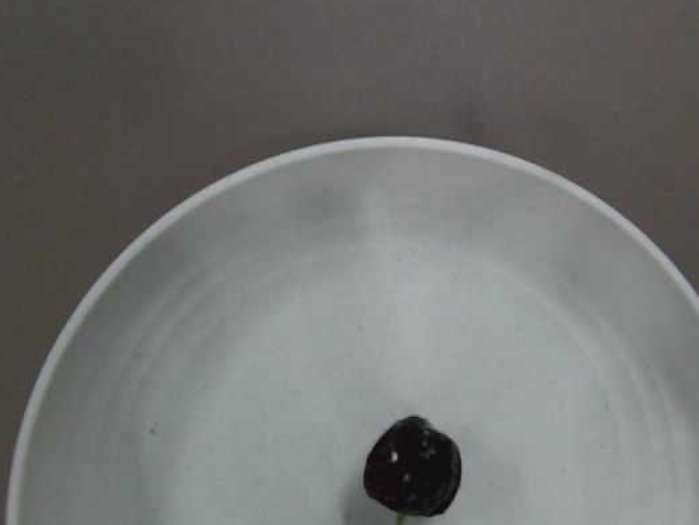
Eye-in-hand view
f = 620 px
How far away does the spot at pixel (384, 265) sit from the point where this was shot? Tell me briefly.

0.184 m.

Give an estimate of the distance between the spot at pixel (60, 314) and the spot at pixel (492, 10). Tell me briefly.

About 0.163 m apart.

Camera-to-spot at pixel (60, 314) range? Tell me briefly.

Roughly 0.183 m from the viewpoint.

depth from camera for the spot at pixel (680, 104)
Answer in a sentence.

It's about 0.201 m away.

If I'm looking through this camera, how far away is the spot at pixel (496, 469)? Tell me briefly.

Looks like 0.182 m.

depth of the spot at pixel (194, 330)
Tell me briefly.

Around 0.174 m.

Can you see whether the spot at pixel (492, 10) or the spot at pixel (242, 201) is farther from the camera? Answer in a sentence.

The spot at pixel (492, 10) sits farther back.

